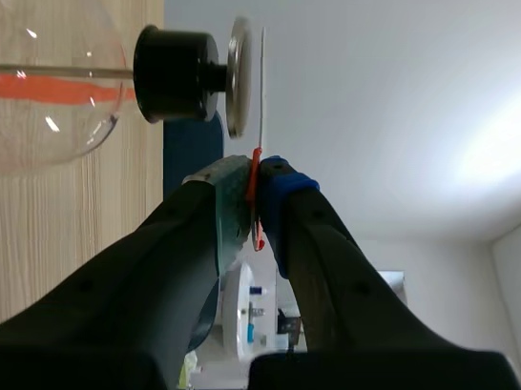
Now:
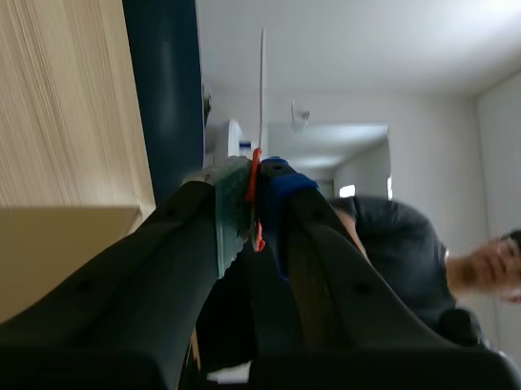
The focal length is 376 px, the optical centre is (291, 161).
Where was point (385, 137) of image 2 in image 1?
[400, 283]
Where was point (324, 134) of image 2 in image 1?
hidden
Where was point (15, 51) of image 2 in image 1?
[80, 216]
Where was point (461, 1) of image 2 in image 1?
[461, 155]
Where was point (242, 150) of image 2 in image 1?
[253, 295]
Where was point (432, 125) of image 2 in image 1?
[449, 272]
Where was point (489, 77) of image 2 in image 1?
[499, 224]
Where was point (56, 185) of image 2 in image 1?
hidden
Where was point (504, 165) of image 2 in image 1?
out of view
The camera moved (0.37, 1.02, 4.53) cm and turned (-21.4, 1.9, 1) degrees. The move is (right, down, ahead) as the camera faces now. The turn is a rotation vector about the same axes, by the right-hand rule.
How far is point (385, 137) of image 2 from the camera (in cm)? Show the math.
Same point in image 1: (400, 283)
Lens distortion: small
With the camera's turn undone = (400, 283) rotated by (21.4, -1.9, -1) degrees = (383, 136)
Disparity in x = 383 - 385 = -2 px, too small to triangulate
Estimated depth ≈ 273.6 cm
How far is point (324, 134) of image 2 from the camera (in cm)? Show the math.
Same point in image 1: hidden, so can't triangulate
Estimated depth ≈ 279.4 cm
